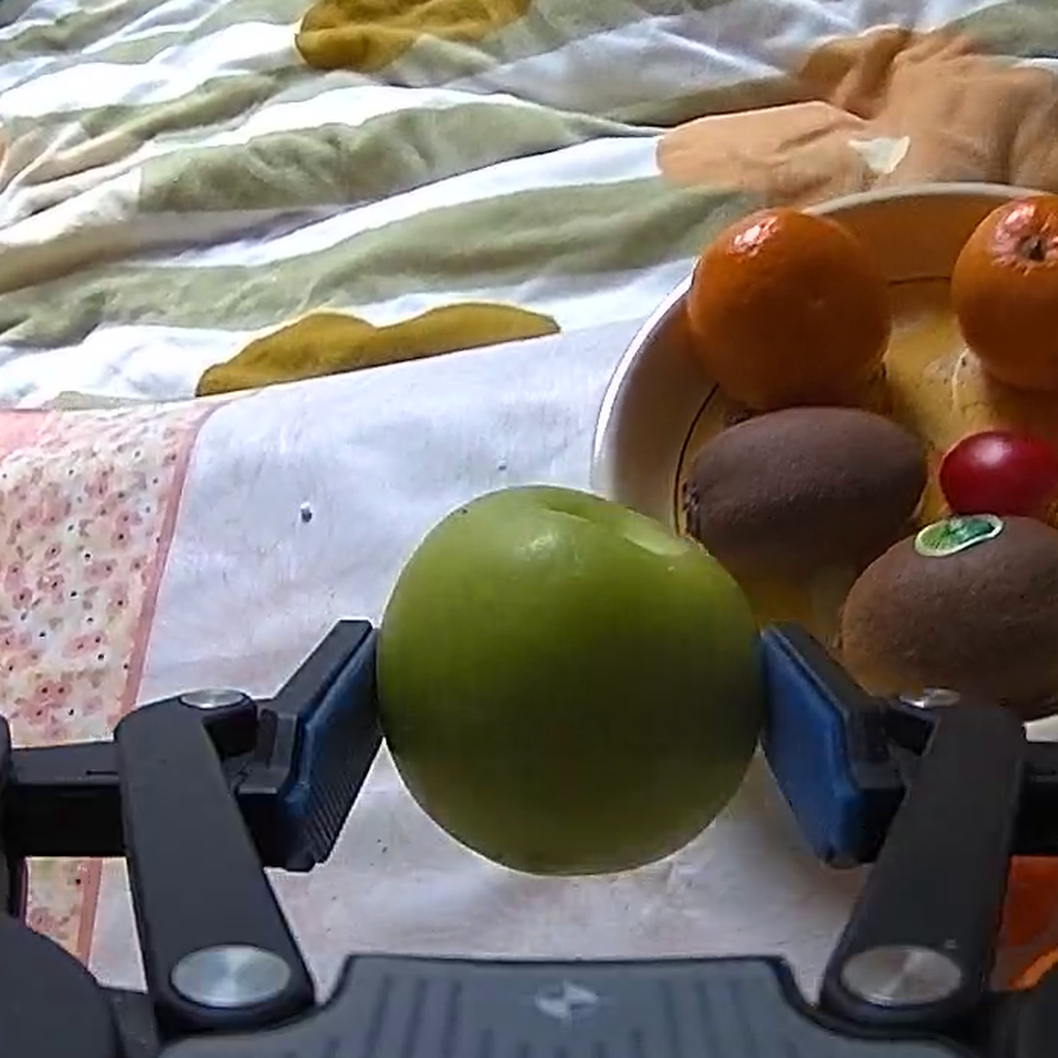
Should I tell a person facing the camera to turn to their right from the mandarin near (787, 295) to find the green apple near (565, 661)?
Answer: yes
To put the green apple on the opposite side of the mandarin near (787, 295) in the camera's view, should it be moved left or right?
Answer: right
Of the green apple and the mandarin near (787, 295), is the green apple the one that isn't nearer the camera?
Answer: no
